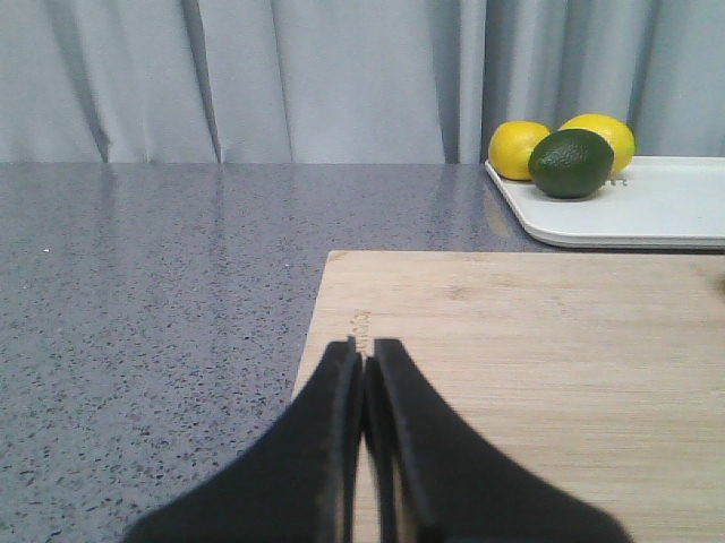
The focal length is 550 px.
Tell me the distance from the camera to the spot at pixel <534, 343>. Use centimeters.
27.2 cm from the camera.
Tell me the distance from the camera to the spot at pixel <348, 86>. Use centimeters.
66.2 cm from the camera.
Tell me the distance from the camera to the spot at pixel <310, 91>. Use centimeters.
66.5 cm from the camera.
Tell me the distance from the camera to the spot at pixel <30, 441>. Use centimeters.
23.2 cm from the camera.
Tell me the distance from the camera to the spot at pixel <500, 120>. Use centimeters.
69.9 cm from the camera.
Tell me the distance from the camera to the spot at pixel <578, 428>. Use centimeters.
21.7 cm from the camera.
